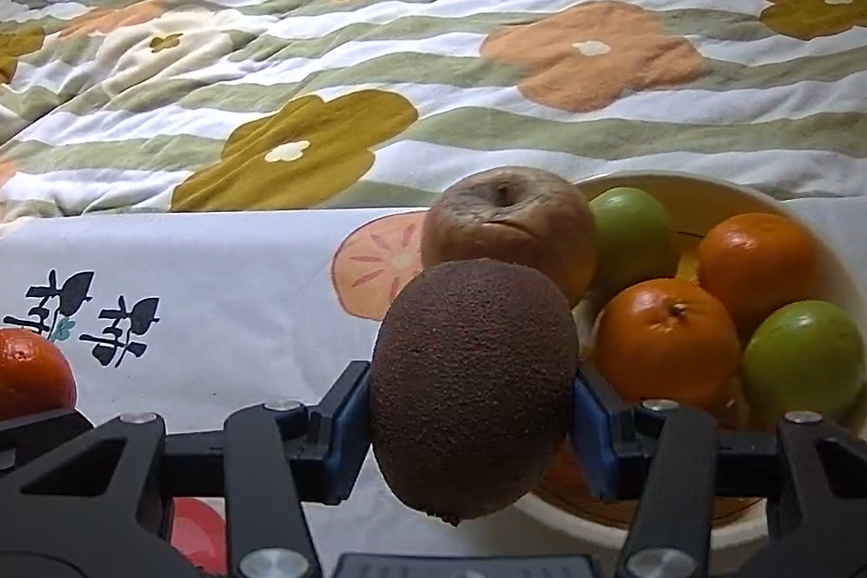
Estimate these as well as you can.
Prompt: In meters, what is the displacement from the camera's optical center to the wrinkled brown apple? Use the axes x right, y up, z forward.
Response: (0.016, -0.003, 0.235)

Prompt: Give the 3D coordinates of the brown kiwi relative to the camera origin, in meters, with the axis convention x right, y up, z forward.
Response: (0.002, -0.032, 0.123)

